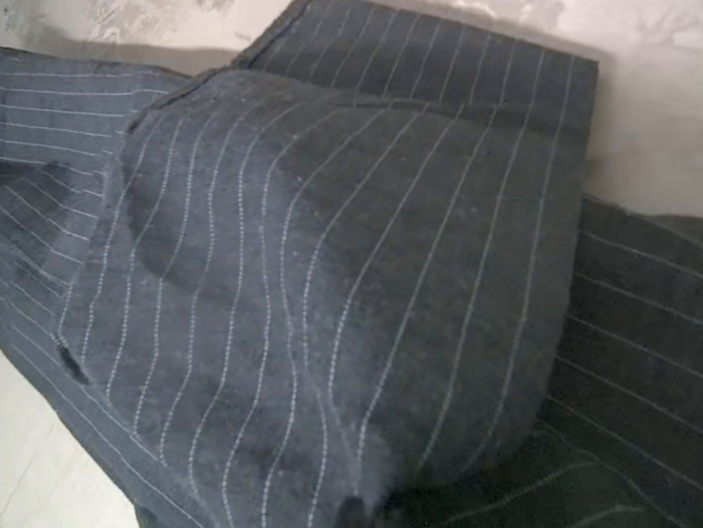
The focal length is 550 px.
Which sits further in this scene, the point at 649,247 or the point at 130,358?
the point at 130,358

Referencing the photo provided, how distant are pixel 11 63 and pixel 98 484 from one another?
29.6cm

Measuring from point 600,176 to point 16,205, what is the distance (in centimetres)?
36.7

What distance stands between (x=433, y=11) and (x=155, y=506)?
270mm

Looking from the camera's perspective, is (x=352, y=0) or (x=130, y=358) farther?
(x=352, y=0)

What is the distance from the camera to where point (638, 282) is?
177mm

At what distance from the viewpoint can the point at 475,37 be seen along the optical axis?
0.25 meters

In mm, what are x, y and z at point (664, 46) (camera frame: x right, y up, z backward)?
(123, 80, -208)

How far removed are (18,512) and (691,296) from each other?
42.5cm

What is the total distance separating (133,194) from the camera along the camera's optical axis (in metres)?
0.23

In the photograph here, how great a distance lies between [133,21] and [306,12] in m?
0.19

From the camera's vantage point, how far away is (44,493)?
38.4cm

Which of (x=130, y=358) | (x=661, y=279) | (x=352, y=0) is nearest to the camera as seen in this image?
(x=661, y=279)

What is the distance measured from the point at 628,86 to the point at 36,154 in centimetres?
38.3

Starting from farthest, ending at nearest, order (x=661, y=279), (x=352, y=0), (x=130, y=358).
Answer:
(x=352, y=0) → (x=130, y=358) → (x=661, y=279)

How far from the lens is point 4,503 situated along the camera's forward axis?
1.336 feet

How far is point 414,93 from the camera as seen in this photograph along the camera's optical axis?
253mm

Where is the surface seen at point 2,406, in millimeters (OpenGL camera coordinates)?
(-258, -96, -430)

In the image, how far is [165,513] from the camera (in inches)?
11.24

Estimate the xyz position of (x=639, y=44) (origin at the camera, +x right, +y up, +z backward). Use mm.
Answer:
(116, 83, -213)

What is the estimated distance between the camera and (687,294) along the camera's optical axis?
0.556ft

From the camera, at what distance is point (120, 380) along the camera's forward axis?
0.21 metres
